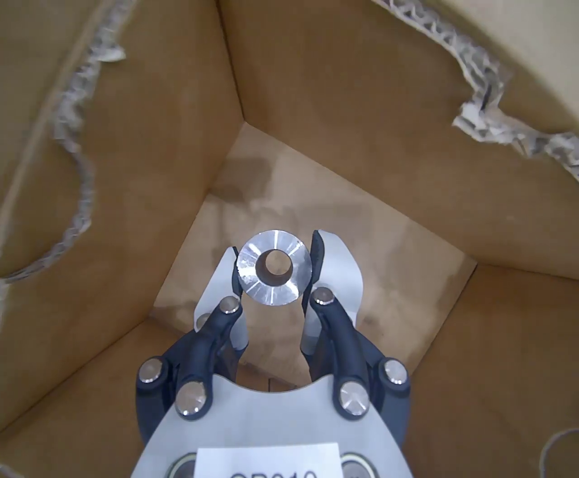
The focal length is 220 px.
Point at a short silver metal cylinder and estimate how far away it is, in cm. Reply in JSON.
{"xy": [256, 254], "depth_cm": 11.0}
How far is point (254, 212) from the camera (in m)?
0.227
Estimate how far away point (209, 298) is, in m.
0.096
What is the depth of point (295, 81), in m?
0.124
